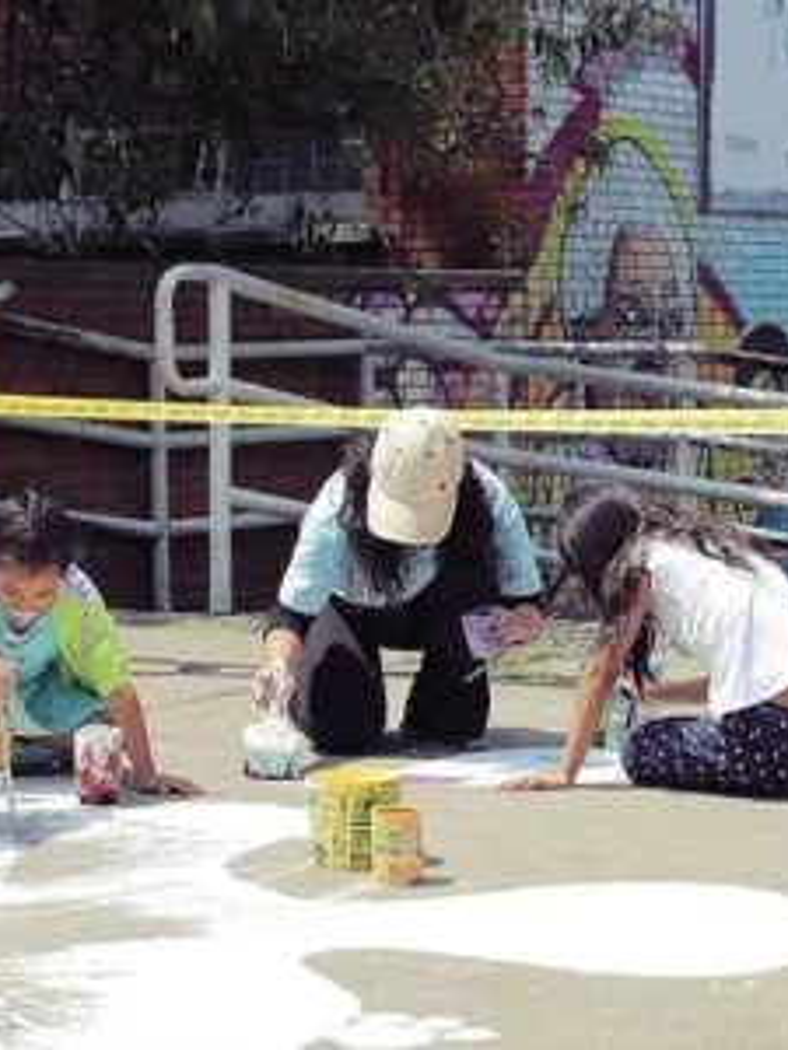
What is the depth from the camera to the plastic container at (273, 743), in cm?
1083.4
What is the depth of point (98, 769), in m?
10.11
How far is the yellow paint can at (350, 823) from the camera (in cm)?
890.3
